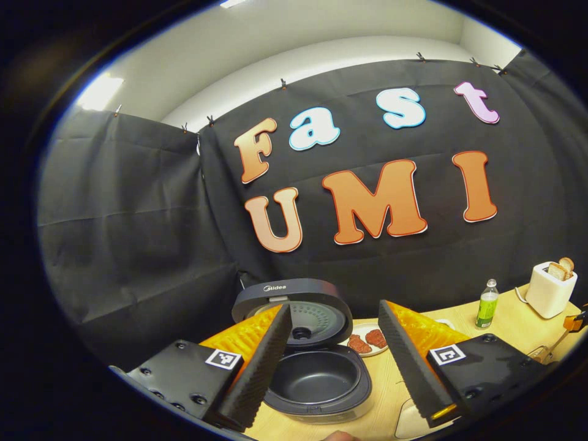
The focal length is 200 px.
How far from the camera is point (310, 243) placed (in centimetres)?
83.3

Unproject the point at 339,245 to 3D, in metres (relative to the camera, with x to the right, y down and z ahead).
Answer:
(0.181, 0.113, 0.760)

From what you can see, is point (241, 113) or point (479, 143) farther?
point (241, 113)

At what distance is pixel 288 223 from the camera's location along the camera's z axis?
0.877m

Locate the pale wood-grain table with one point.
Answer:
(386, 392)

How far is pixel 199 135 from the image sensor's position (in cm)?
115.6

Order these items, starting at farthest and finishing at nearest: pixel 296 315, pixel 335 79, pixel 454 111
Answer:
pixel 335 79 → pixel 454 111 → pixel 296 315

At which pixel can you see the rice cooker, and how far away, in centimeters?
[315,367], 33.5 centimeters

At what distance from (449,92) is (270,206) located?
1.018m

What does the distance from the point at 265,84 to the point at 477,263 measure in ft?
4.953

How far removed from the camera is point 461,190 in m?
0.495

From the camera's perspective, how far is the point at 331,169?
0.733 m

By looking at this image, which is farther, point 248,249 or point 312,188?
point 248,249

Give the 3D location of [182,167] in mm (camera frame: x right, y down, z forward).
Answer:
(-672, -347, 990)

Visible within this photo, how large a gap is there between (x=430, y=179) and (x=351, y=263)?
0.477m

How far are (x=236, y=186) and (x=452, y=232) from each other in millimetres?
1057

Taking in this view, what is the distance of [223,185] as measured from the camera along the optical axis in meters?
1.097

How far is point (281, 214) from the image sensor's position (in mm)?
896

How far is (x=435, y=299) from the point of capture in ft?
1.895
